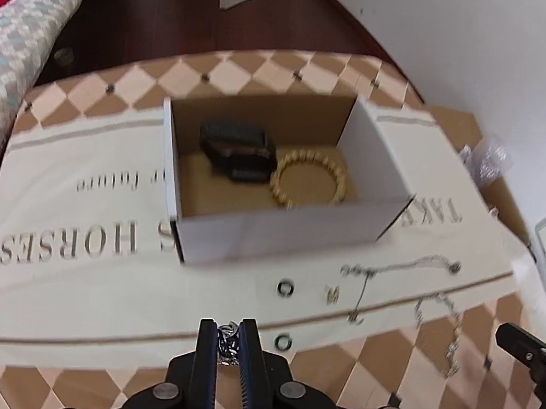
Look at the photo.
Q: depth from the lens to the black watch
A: About 261 mm
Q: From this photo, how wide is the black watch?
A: About 63 mm
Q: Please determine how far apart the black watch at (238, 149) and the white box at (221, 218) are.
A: About 90 mm
